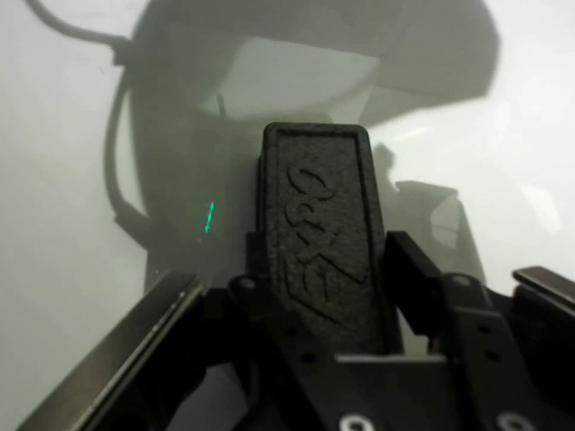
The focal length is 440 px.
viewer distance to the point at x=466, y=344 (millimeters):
95
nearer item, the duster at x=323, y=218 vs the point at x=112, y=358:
point at x=112, y=358
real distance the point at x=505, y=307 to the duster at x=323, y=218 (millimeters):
70
